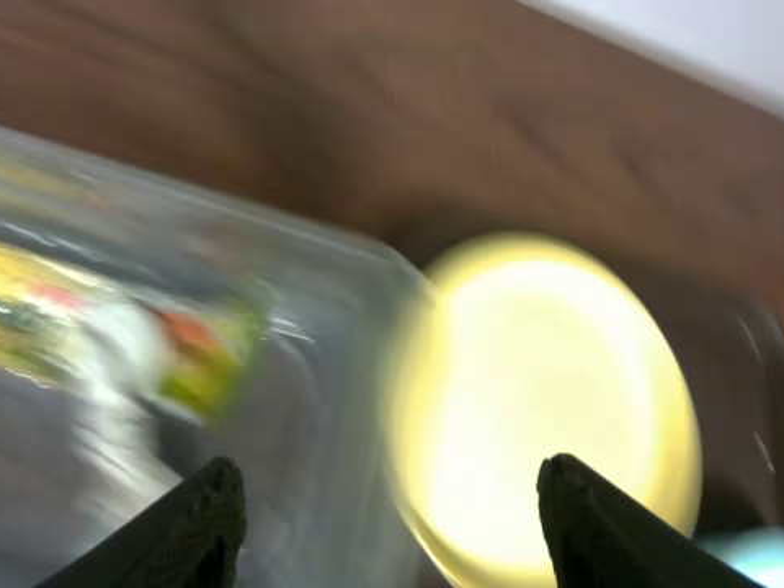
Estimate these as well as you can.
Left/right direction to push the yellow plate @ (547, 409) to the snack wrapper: left.
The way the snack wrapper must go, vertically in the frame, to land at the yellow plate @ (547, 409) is down.
